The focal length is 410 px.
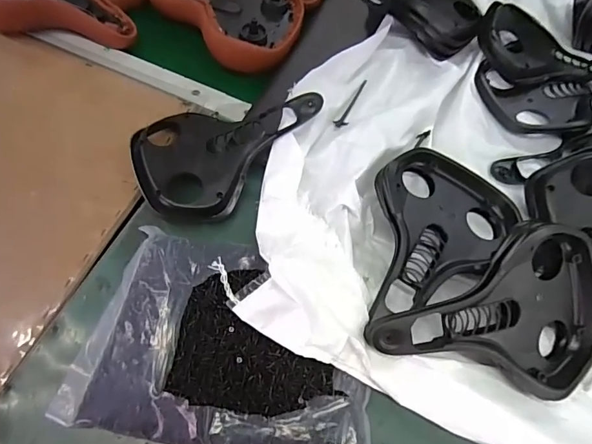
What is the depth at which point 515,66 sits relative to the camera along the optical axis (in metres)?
0.648

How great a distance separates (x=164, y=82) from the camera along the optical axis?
2.024 ft

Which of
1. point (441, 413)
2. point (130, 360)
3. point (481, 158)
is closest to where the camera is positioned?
point (130, 360)

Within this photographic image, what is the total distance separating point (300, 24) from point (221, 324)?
0.502 meters

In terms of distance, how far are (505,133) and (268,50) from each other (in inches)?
14.06

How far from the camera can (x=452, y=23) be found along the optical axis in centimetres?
65.2

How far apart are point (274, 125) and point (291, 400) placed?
33.3cm

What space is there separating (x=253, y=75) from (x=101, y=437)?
526 millimetres

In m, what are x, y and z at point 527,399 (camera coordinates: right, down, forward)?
(0.235, 0.183, 0.451)

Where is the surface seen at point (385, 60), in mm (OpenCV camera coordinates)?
(132, -246, 655)

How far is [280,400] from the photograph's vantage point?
1.329 feet

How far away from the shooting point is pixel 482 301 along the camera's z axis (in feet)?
1.428

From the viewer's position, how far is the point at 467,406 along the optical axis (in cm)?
42.6

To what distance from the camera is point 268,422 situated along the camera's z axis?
1.259 ft

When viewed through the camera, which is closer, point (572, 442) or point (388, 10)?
point (572, 442)

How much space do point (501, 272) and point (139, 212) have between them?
400mm

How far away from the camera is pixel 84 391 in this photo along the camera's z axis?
0.382 m

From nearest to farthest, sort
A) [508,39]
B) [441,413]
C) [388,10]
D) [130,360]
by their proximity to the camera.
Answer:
[130,360] → [441,413] → [388,10] → [508,39]

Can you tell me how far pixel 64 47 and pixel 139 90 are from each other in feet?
0.508

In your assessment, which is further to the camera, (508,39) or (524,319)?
(508,39)

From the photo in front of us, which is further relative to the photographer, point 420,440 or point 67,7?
point 67,7

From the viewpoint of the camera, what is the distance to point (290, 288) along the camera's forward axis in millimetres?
395

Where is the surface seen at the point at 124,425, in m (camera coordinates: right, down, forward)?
(-0.161, 0.191, 0.368)
